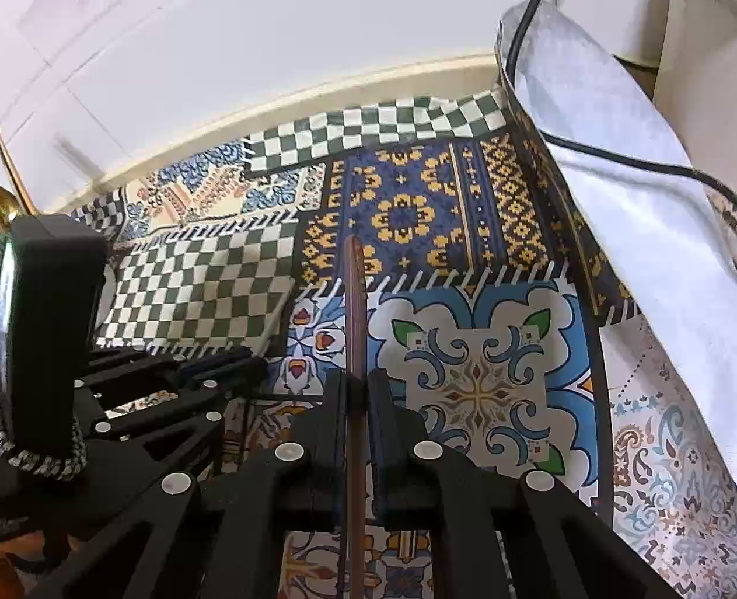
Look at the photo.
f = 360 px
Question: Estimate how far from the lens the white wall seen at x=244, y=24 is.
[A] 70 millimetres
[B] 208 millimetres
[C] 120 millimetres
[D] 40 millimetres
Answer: [B] 208 millimetres

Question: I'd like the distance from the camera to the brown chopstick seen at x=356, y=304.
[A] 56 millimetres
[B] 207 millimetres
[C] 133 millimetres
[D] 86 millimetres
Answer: [C] 133 millimetres

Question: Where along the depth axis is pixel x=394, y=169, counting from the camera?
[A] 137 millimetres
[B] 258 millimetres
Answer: [B] 258 millimetres

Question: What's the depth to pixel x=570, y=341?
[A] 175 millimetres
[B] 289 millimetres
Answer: [A] 175 millimetres

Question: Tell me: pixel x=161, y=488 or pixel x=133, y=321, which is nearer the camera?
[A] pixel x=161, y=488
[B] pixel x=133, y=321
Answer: [A] pixel x=161, y=488

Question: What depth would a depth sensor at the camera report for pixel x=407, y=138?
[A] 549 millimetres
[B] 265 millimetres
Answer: [B] 265 millimetres

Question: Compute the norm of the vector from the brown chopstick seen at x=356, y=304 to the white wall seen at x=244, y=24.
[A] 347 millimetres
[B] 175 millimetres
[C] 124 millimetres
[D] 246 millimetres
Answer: [D] 246 millimetres

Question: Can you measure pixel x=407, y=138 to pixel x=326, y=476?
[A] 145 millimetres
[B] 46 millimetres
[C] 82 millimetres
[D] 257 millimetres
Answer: [D] 257 millimetres

